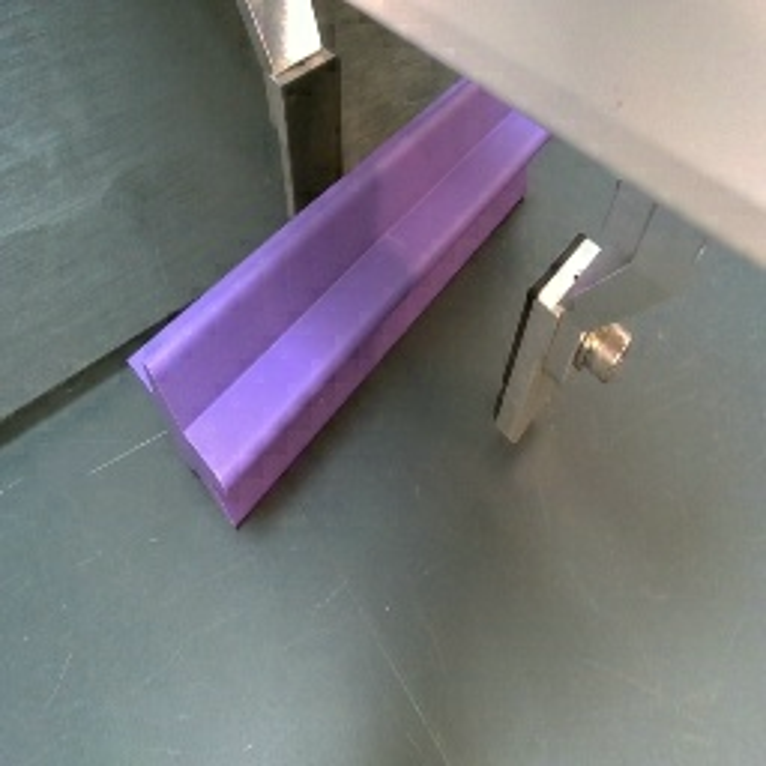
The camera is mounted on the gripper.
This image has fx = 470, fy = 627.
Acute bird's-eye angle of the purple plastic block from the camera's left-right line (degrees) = 45
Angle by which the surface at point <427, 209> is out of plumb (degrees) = 86
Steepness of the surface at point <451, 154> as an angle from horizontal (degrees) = 74
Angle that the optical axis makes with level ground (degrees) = 51
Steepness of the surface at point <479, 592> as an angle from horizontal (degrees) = 0
